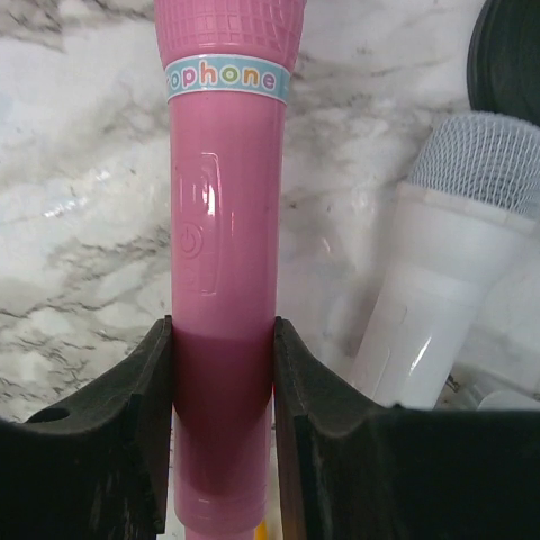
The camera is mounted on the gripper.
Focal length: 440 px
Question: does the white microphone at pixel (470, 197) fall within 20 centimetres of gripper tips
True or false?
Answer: True.

